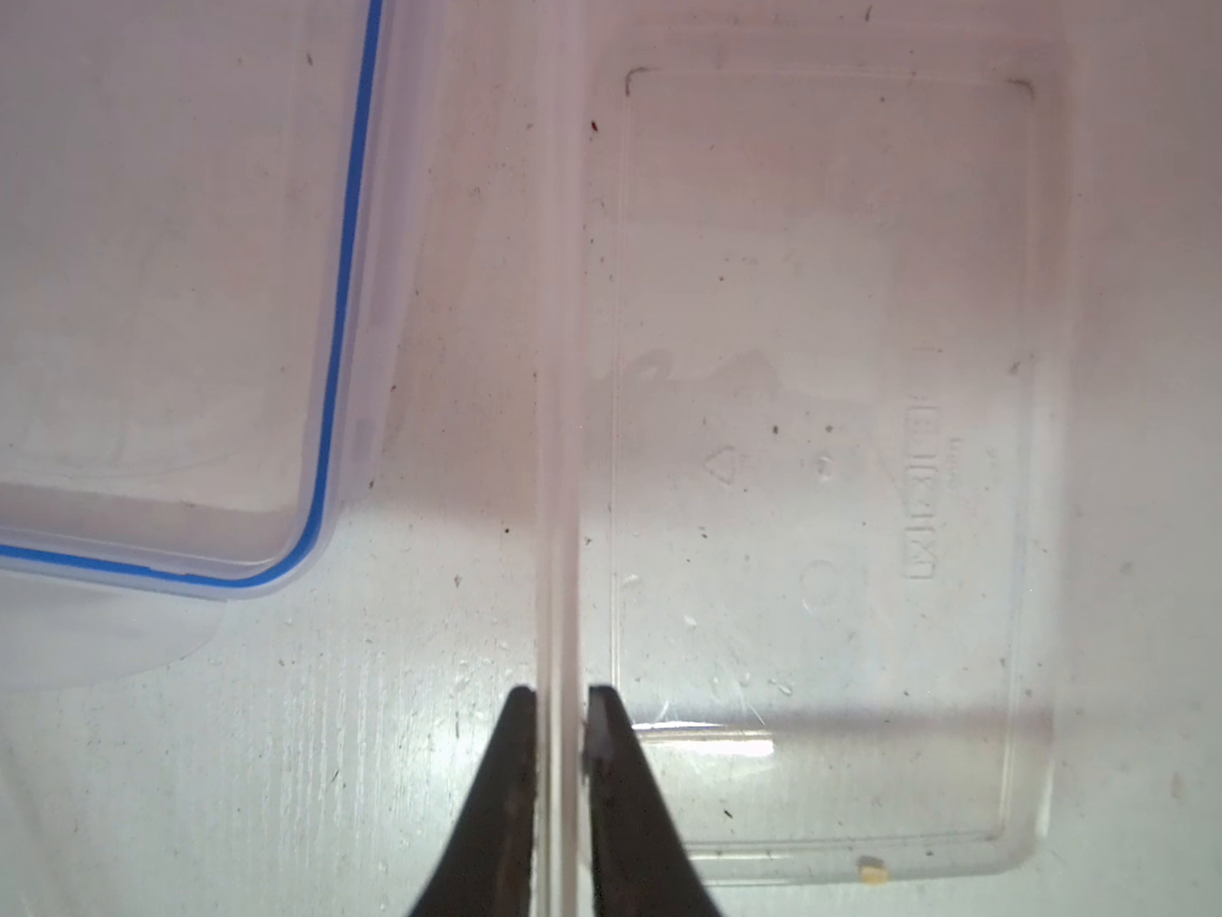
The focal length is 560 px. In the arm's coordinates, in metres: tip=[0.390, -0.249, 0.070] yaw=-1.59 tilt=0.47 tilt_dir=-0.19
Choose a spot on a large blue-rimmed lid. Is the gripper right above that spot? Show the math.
Large blue-rimmed lid: at (60, 130)
Going straight down, the gripper lands at: (542, 606)
Error right in the picture ≈ -0.119 m
Error up in the picture ≈ 0.115 m
Picture right, in the arm's axes = (cos(yaw), sin(yaw)) = (cos(-1.59), sin(-1.59)) = (-0.019, -1.000)
Picture up, in the arm's axes = (-sin(yaw), cos(yaw)) = (1.000, -0.019)
Move = error right × picture right + error up × picture up = -0.119 × (-0.019, -1.000) + 0.115 × (1.000, -0.019) = (0.117, 0.117) m
Target = tip + move = (0.390, -0.249) + (0.117, 0.117) = (0.507, -0.132) m
Length of the move = √(0.117² + 0.117²) = 0.165 m
Lined up (within 0.02 m)? 0.165 ≥ 0.02, so no
